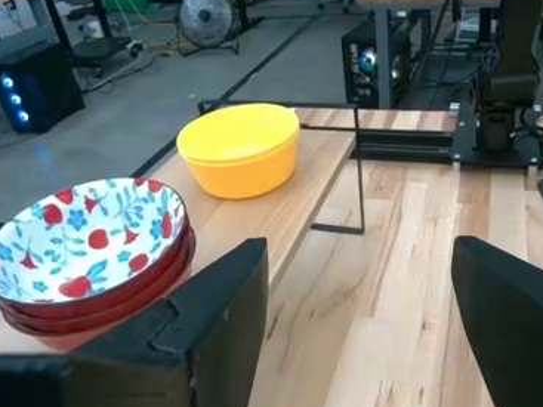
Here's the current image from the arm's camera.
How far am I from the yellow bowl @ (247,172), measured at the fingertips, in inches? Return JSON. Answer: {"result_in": 13.0}
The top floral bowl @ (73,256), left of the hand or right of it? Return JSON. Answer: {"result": "left"}
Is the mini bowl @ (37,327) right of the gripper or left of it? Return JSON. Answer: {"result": "left"}
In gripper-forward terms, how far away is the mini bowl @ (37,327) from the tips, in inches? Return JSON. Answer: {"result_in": 4.6}
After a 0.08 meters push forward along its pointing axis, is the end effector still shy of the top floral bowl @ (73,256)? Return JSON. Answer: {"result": true}
